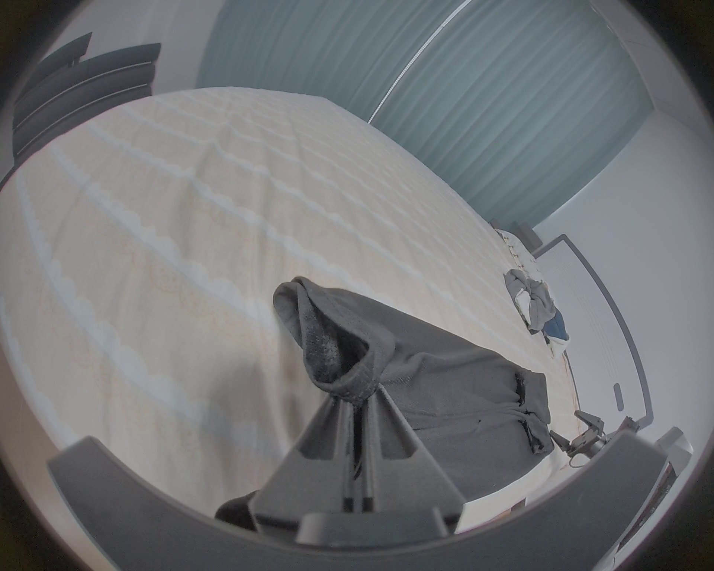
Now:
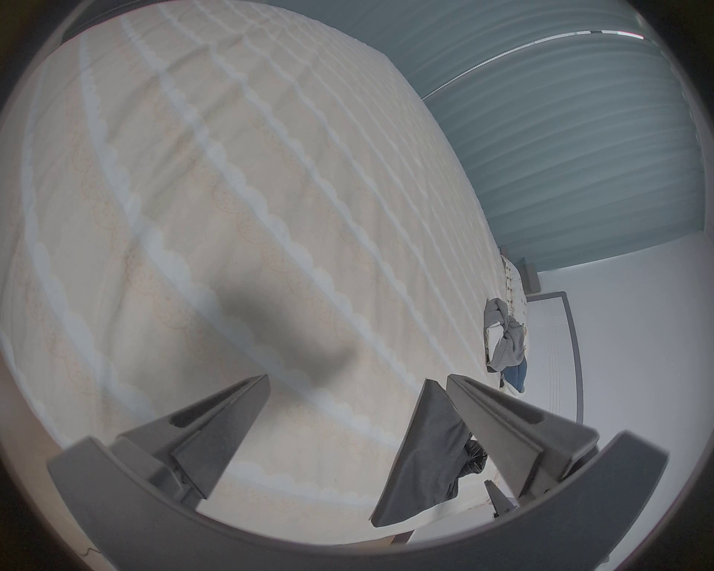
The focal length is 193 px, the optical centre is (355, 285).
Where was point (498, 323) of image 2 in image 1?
[522, 290]
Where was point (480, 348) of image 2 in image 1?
[517, 317]
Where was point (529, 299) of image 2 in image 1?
[536, 256]
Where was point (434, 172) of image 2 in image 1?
[418, 189]
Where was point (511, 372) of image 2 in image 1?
[550, 326]
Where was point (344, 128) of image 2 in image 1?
[351, 187]
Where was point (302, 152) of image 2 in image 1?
[342, 221]
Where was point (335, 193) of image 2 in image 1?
[378, 245]
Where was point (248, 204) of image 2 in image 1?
[338, 277]
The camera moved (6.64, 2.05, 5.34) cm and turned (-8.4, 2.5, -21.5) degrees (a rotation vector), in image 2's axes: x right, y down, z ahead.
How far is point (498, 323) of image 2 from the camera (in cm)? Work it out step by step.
Same point in image 1: (522, 290)
Lens distortion: too large to triangulate
Depth ≈ 50.8 cm
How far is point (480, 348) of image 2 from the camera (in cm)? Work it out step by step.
Same point in image 1: (517, 317)
Lens distortion: too large to triangulate
Depth ≈ 45.7 cm
